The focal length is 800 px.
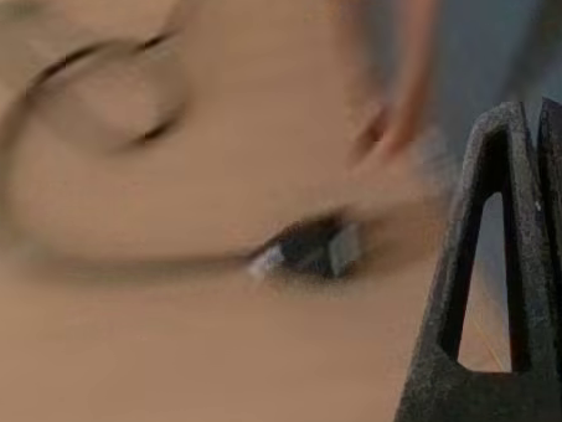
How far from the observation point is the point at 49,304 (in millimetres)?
387

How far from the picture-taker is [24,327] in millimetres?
385

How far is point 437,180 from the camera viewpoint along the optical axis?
0.374m

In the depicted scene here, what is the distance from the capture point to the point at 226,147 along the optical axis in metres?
0.406

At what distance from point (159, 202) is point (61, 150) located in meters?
0.058

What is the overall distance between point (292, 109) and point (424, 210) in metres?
0.086

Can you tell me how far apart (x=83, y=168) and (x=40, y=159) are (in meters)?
0.022

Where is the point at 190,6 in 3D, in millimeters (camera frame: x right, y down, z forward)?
(-46, -109, 443)

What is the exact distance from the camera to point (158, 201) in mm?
400

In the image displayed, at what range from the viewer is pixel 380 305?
0.360 metres

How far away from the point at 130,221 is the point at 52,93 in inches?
3.37

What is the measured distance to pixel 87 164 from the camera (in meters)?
0.414

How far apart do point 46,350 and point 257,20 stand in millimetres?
189

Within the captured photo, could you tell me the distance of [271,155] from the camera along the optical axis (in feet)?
1.311

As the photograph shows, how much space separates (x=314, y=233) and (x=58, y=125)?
0.149 m

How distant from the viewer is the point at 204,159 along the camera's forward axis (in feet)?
1.329

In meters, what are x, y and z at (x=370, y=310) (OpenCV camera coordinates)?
(0.041, 0.044, 0.361)

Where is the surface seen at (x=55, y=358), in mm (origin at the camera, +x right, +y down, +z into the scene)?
(-92, 62, 376)
